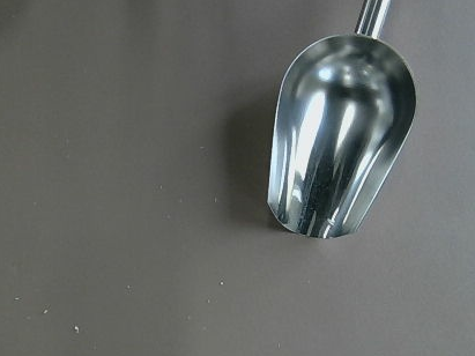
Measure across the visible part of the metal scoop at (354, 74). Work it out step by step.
Actual span ~ 8.7 cm
Edges: (290, 65), (413, 83)
Span in pixels = sqrt((413 - 290)**2 + (83 - 65)**2) = 124 px
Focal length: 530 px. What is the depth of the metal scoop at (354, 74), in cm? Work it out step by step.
Depth = focal length * actual span / span in pixels = 530 * 8.7 / 124 = 37.2 cm
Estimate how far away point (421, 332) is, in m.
0.39
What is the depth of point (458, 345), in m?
0.39
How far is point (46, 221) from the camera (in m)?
0.41
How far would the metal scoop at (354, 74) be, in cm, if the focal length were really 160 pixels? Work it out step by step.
Depth = focal length * actual span / span in pixels = 160 * 8.7 / 124 = 11.2 cm
